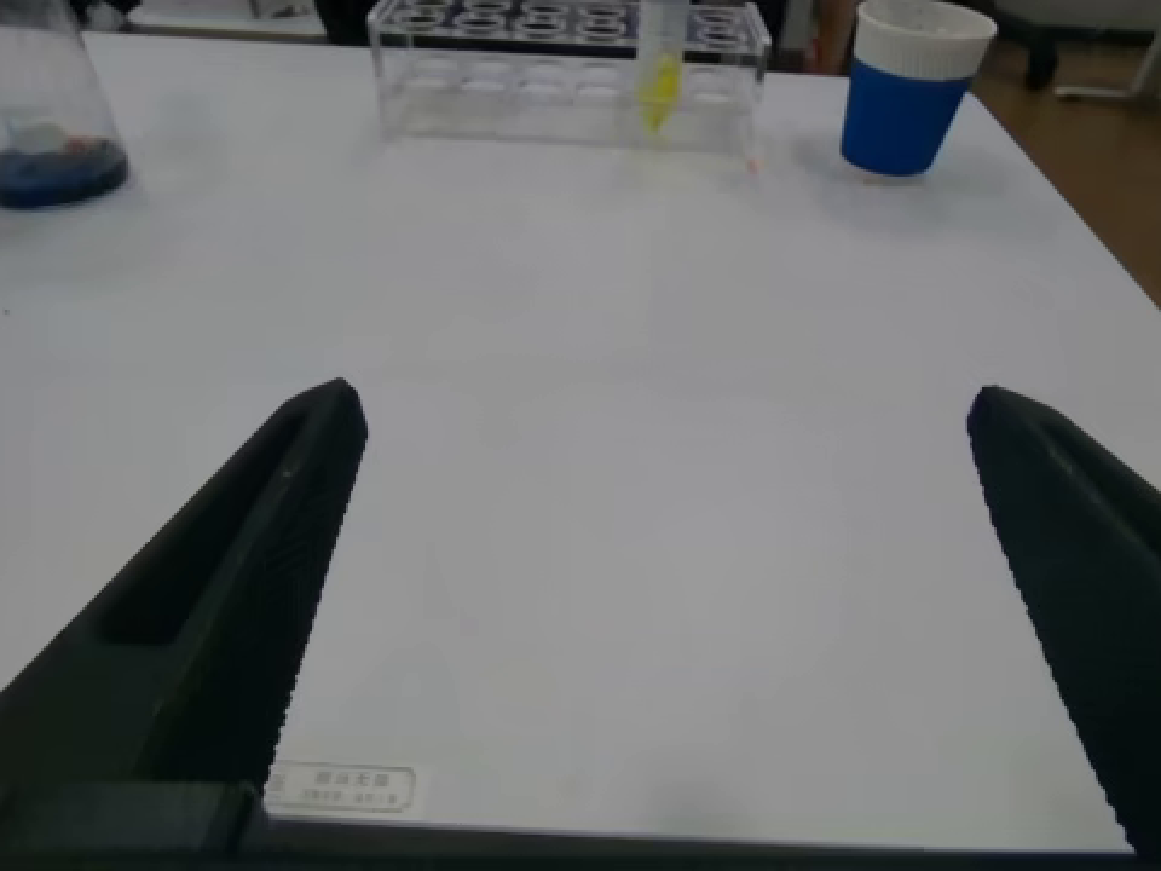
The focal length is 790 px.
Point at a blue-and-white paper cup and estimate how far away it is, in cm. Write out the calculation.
Pixel: (922, 37)
Edges: (853, 79), (961, 95)
Size in the image = √((961 − 853)² + (95 − 79)²) = 109 px
Physical size ≈ 6.2 cm
Distance from the camera = focal length × physical size / size in the image = 790 × 6.2 / 109 = 44.9 cm
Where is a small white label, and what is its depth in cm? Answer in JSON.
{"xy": [337, 789], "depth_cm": 20.7}
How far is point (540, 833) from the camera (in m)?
0.201
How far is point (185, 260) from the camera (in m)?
0.391
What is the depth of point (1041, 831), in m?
0.208
